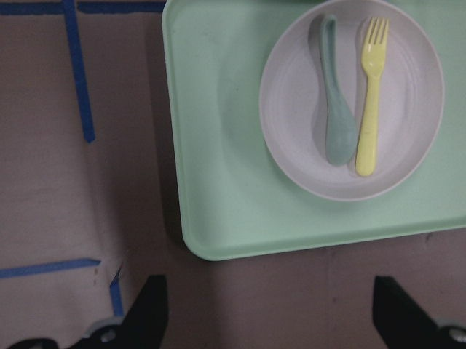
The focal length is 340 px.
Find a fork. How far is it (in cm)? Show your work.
Position in the image: (374, 47)
Opposite edges: (362, 175), (377, 17)
Size in pixels = √((377 − 362)² + (175 − 17)²) = 159 px
True size ≈ 16.2 cm
Distance = focal length × true size / size in pixels = 340 × 16.2 / 159 = 34.6 cm
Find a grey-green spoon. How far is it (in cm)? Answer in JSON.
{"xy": [342, 129], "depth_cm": 36.2}
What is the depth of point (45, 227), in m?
0.318
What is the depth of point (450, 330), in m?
0.099
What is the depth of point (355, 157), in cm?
37.4
